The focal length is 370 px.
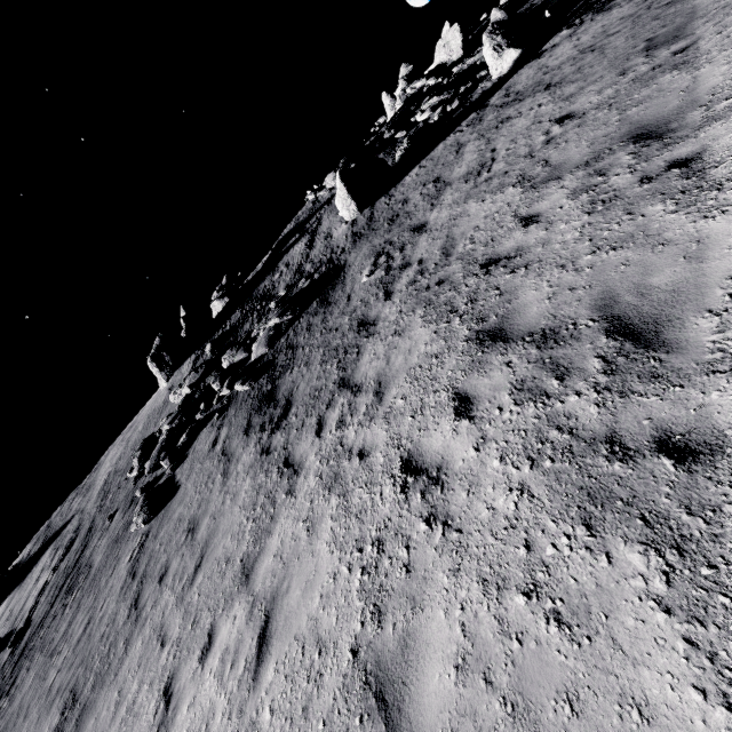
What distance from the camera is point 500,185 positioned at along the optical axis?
8.82 m

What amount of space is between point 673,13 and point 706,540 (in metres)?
11.9

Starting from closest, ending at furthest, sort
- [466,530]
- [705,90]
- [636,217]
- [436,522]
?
[466,530] → [436,522] → [636,217] → [705,90]

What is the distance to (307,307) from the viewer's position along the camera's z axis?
47.5ft

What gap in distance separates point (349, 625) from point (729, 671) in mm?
3143

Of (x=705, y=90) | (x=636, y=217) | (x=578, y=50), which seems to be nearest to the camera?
(x=636, y=217)

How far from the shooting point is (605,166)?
5.90 meters

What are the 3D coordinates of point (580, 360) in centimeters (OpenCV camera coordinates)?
(220, -5, 375)

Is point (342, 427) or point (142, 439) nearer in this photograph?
point (342, 427)

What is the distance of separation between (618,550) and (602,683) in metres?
0.77

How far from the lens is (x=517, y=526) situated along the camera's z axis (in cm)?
312

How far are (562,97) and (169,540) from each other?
16.0 meters

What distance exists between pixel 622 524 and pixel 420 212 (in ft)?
38.7

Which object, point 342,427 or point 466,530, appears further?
point 342,427

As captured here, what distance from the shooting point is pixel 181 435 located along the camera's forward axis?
15.4 m

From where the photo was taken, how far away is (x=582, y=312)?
4.18m

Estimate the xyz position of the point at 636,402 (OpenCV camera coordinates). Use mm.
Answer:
(2252, 300, 3047)

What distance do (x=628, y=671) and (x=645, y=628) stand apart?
26 centimetres

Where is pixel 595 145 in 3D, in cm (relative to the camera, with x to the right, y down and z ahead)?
(415, -398, 662)

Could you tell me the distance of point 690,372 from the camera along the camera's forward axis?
288 centimetres

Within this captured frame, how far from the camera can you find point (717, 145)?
169 inches

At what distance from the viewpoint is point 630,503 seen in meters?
2.60

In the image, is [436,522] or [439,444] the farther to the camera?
[439,444]
